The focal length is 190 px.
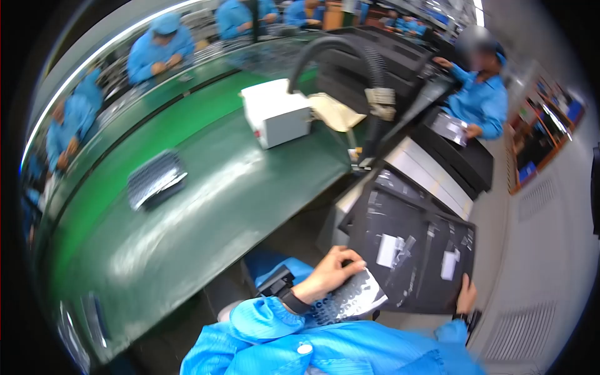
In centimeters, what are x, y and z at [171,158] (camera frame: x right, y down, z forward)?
(-36.1, -8.1, 38.7)

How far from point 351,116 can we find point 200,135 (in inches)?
18.08

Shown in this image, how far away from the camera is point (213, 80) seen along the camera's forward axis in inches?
24.93

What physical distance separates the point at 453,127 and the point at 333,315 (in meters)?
0.90

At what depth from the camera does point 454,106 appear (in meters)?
0.94

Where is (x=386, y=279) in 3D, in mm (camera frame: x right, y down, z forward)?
(168, 205, 389)

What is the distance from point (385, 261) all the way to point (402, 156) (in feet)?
1.45

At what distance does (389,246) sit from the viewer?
0.42 metres

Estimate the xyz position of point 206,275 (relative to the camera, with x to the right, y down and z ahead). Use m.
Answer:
(-0.215, 0.171, 0.314)

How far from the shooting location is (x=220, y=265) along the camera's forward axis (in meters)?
0.33

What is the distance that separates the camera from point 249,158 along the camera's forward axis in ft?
1.51

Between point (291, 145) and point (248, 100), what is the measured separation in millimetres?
170

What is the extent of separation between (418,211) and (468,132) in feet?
1.75

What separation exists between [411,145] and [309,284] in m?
0.70

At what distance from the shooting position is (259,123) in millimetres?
437

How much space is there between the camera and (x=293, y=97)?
0.44m

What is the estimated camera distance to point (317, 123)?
1.717 ft

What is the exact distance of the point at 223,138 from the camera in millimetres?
471
